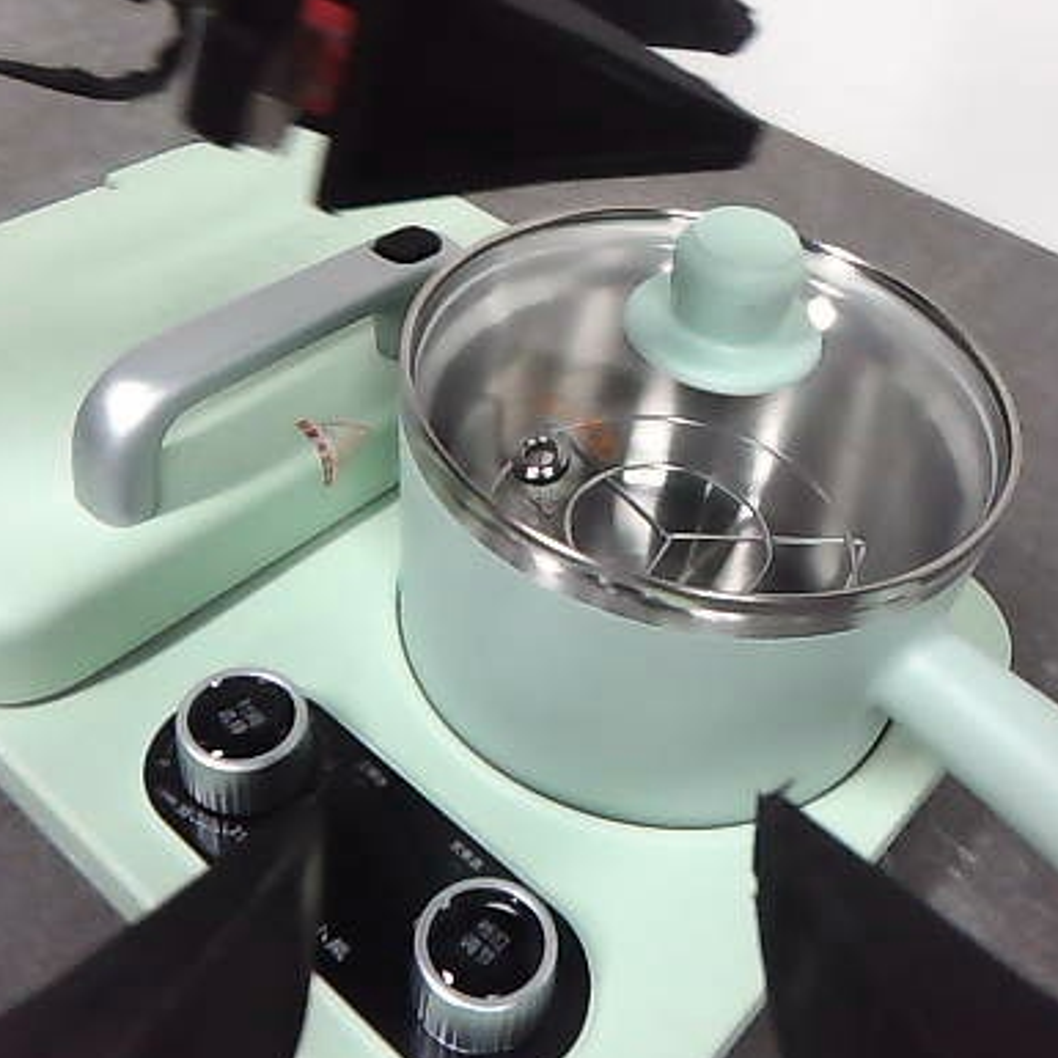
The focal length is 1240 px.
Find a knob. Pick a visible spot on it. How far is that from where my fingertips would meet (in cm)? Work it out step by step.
Where the fingertips would meet: at (545, 840), depth ≈ 12.3 cm
Knob: at (487, 932), depth ≈ 27.8 cm
Ahead = object depth - fingertip depth = 27.8 - 12.3 = 15.5 cm
Right of the fingertips ≈ -1.2 cm
Down from the fingertips ≈ 5.8 cm
Distance = sqrt(ahead^2 + right^2 + down^2) = sqrt(15.5^2 + (-1.2)^2 + 5.8^2) = 16.6 cm
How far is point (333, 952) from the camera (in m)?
0.289
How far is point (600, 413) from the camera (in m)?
0.355
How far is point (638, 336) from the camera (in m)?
0.295
